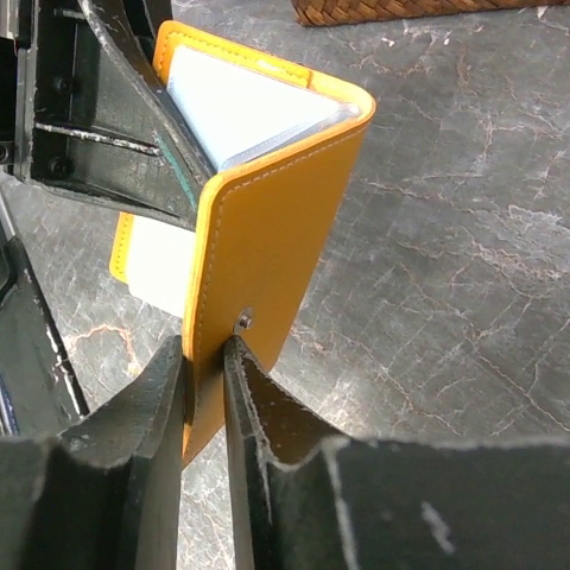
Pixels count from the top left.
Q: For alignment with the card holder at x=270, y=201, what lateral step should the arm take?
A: Right 1.6 cm
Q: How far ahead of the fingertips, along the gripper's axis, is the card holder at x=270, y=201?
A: About 1.2 cm
